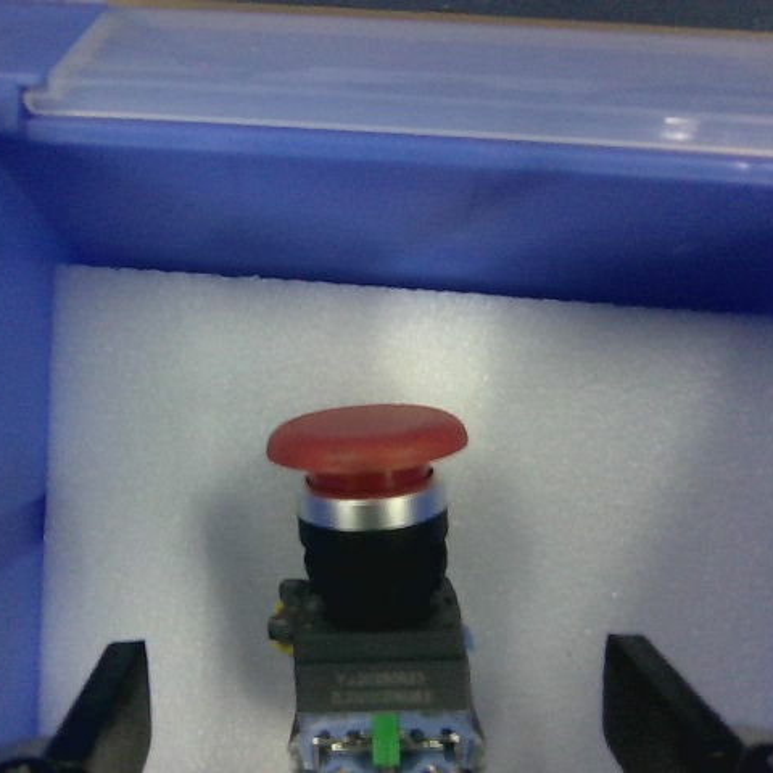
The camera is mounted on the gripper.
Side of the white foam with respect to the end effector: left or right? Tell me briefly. Easy: right.
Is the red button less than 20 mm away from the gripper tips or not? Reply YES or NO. NO
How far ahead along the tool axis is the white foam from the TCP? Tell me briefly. Around 11 mm to go.
